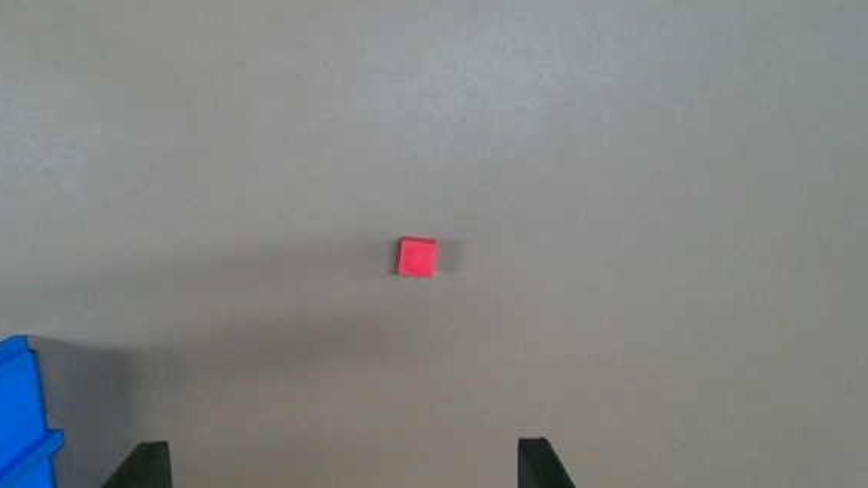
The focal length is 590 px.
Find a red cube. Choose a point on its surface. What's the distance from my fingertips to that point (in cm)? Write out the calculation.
Where the fingertips would meet: pixel (345, 449), depth ≈ 16.4 cm
Red cube: pixel (419, 253), depth ≈ 61.0 cm
Forward = object depth − fingertip depth = 61.0 − 16.4 = 44.6 cm
Right of the fingertips ≈ 4.7 cm
Down from the fingertips ≈ -3.9 cm
Total distance = √(forward² + right² + down²) = √(44.6² + 4.7² + (-3.9)²) = 45.0 cm
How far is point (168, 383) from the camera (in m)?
0.677
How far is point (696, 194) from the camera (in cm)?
61.7
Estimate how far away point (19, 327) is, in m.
0.675
